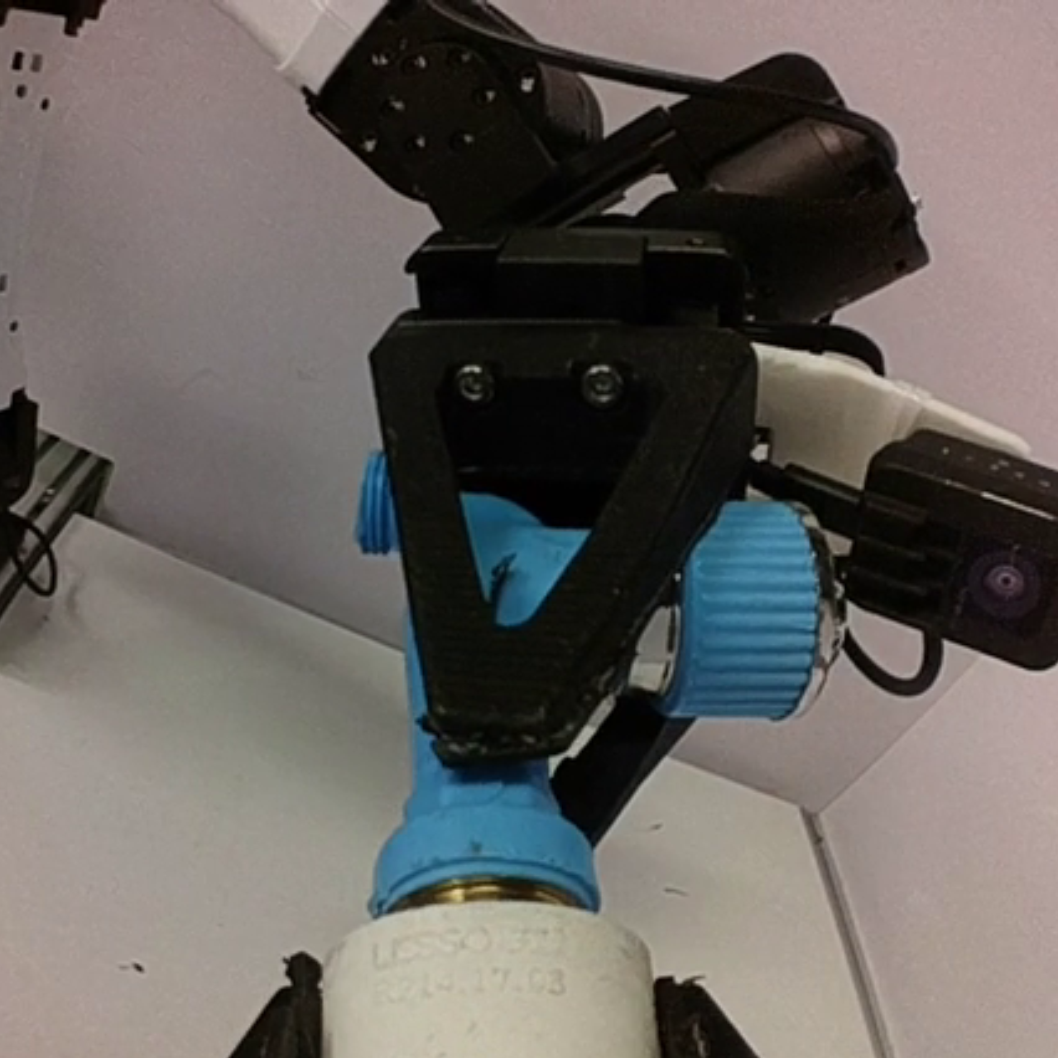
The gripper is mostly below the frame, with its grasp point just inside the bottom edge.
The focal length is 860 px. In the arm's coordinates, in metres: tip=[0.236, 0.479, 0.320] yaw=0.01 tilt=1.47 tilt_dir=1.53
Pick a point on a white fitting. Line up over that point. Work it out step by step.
White fitting: at (492, 1054)
Going straight down, the gripper lands at: (507, 1025)
Error right in the image ~ -0.012 m
Error up in the image ~ -0.015 m
Image right, in the arm's axes = (cos(yaw), sin(yaw)) = (cos(0.01), sin(0.01)) = (1.000, 0.010)
Image up, in the arm's axes = (-sin(yaw), cos(yaw)) = (-0.010, 1.000)
Move = error right * image right + error up * image up = -0.012 * (1.000, 0.010) + (-0.015) * (-0.010, 1.000) = (-0.012, -0.015) m
New position = tip + move = (0.236, 0.479) + (-0.012, -0.015) = (0.224, 0.464) m
Distance to move = sqrt((-0.012)**2 + (-0.015)**2) = 0.019 m
Lined up to begin with (within 0.02 m)? 0.019 < 0.02, so yes
